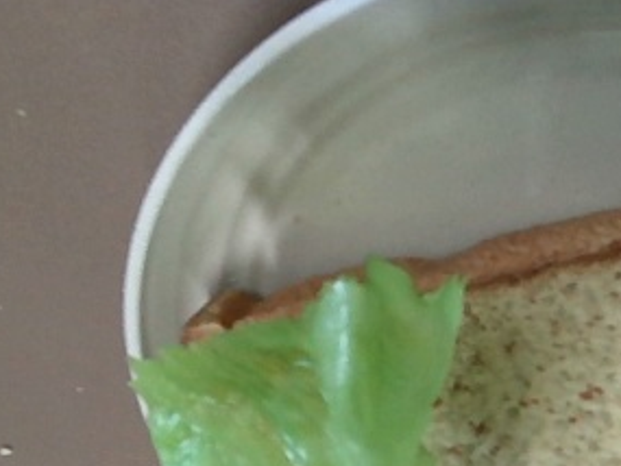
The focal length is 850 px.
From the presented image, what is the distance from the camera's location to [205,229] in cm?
17.8

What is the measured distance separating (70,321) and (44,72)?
0.068 m

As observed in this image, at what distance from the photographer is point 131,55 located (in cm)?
18.5

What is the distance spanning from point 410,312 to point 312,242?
0.046 m

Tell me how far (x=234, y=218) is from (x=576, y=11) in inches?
3.10

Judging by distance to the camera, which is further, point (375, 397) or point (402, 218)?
point (402, 218)

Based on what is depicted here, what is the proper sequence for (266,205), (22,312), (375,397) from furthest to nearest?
(22,312) > (266,205) > (375,397)

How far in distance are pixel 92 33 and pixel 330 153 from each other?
0.055 metres

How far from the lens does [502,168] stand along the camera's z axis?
167 millimetres

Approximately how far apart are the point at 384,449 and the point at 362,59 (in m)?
0.068

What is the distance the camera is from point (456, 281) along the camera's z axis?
0.150 m

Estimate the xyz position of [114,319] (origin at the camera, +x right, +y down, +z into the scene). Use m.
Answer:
(-0.050, 0.023, 0.226)

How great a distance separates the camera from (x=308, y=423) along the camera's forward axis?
0.461ft

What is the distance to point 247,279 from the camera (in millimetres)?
192

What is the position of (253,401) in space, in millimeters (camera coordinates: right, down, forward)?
(-10, 29, 145)

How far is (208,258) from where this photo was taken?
184 millimetres

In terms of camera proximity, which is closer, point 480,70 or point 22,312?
point 480,70

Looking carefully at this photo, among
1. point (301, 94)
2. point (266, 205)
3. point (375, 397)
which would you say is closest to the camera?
point (375, 397)

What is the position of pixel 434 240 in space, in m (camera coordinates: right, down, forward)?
(0.026, 0.002, 0.179)

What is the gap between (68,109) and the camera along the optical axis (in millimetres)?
197

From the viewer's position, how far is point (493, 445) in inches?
6.90

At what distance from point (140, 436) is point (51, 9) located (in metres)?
0.122

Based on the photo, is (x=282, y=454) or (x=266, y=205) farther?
(x=266, y=205)
